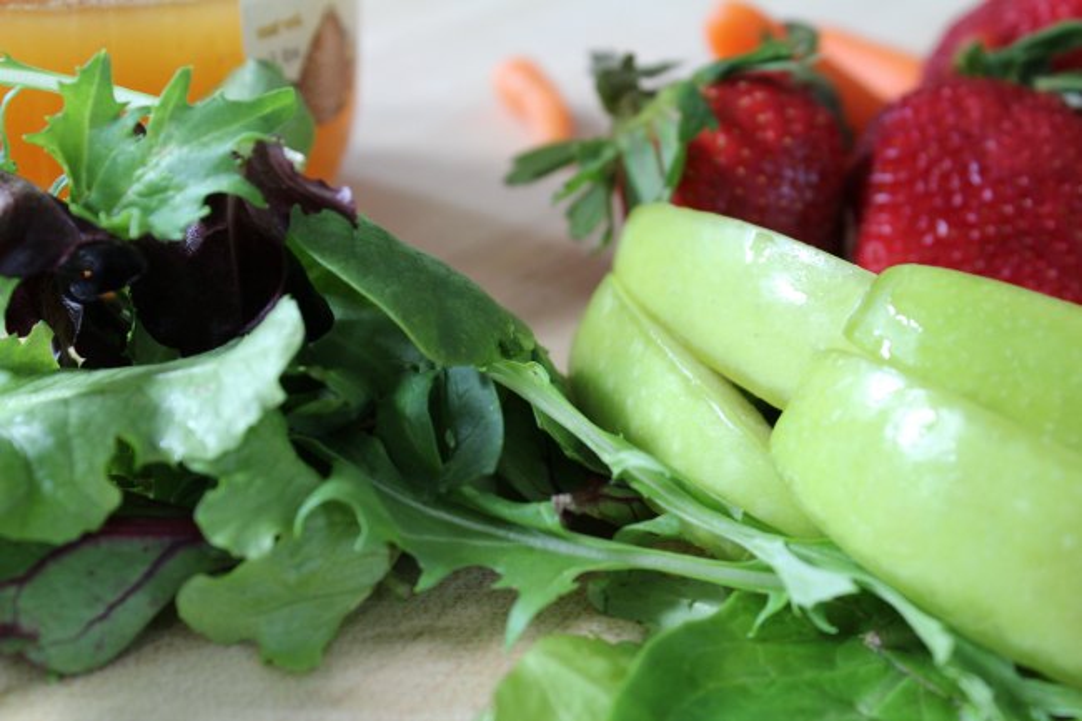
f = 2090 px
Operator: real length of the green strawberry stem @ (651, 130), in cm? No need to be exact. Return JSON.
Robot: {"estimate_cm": 6}
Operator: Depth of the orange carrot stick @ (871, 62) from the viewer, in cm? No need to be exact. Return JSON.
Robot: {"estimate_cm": 45}
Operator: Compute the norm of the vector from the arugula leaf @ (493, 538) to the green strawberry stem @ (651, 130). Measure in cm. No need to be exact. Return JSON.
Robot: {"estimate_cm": 11}
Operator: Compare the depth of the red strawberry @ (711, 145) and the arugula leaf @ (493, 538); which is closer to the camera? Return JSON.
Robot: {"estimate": "arugula leaf"}
